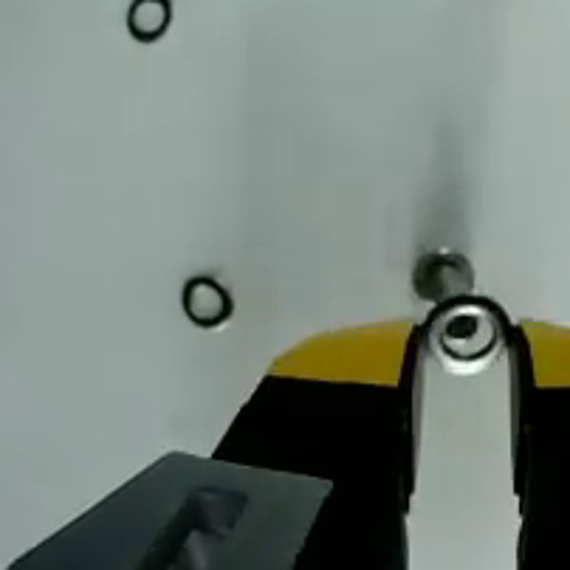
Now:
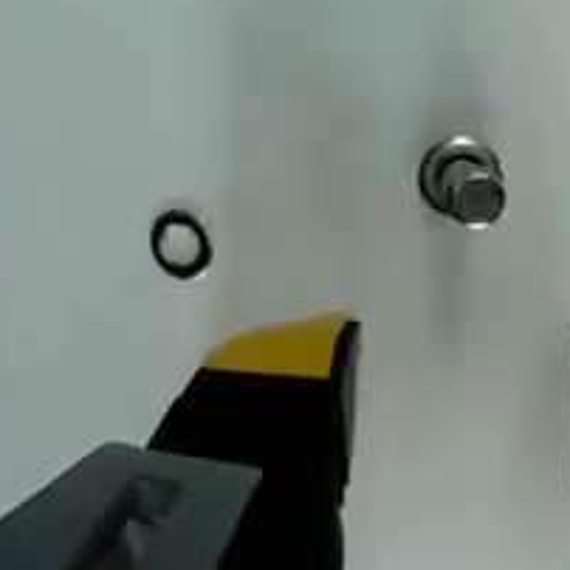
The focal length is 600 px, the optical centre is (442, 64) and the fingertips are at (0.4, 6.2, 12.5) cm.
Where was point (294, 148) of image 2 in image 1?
[308, 237]
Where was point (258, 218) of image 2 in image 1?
[271, 287]
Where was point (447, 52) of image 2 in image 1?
[442, 174]
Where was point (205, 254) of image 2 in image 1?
[227, 310]
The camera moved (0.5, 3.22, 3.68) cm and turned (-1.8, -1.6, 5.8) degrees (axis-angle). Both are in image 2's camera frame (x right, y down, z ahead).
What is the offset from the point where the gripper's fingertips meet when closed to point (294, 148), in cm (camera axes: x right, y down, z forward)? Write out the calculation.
In image 1: (308, 237)
Lens distortion: too large to triangulate
Depth by eye ≈ 14.7 cm
Right of the camera = (x - centre x) * depth / focal length = (294 - 442) * 14.7 / 600 = -3.6 cm
Down from the camera = (y - centre y) * depth / focal length = (148 - 64) * 14.7 / 600 = 2.1 cm
From the fingertips = (right, down, depth) - fingertips = (-3.6, 2.1, 14.7) - (0.4, 6.2, 12.5) = (-4.0, -4.1, 2.2) cm
Between the fingers? no
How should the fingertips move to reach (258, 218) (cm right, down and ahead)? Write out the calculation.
In image 1: (271, 287)
Lens distortion: too large to triangulate
Depth by eye ≈ 14.4 cm
Right of the camera ≈ -4.7 cm
Down from the camera ≈ 3.9 cm
From the fingertips = (right, down, depth) - fingertips = (-4.7, 3.9, 14.4) - (0.4, 6.2, 12.5) = (-5.1, -2.3, 1.9) cm
Between the fingers? no
